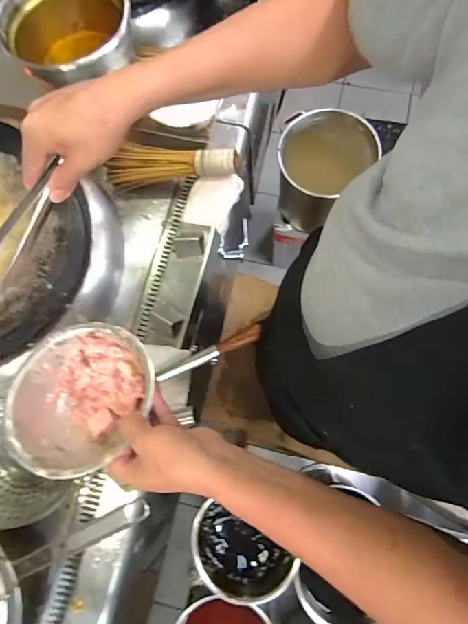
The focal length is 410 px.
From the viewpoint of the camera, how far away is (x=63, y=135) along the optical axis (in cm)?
36.6

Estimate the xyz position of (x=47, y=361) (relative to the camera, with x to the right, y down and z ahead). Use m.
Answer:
(-0.233, 0.061, 0.532)

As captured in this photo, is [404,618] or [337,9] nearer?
[404,618]

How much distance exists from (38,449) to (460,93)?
525 millimetres

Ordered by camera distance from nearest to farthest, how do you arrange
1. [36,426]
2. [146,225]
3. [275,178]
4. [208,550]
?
[36,426]
[208,550]
[146,225]
[275,178]

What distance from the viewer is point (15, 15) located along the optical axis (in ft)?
2.265

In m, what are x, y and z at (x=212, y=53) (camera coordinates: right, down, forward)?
(-0.020, -0.232, 0.360)

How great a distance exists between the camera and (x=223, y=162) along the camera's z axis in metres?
0.782

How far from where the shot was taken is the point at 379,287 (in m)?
0.290

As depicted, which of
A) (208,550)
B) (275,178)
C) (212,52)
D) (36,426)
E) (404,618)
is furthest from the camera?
(275,178)

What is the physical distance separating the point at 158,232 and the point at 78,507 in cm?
55.8

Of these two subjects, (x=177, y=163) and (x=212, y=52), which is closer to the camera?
(x=212, y=52)

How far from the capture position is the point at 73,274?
76.2cm

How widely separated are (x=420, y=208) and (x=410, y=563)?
0.274 m

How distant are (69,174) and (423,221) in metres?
0.324

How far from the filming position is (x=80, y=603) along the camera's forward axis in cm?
71.3

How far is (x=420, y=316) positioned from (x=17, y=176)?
29.52 inches

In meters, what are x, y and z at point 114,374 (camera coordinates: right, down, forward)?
(-0.148, 0.077, 0.525)

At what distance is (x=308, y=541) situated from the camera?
1.160 feet

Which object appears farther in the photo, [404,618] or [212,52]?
[212,52]

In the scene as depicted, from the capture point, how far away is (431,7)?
0.267m

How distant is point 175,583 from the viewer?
54.90 inches

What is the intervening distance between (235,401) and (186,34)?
1128mm
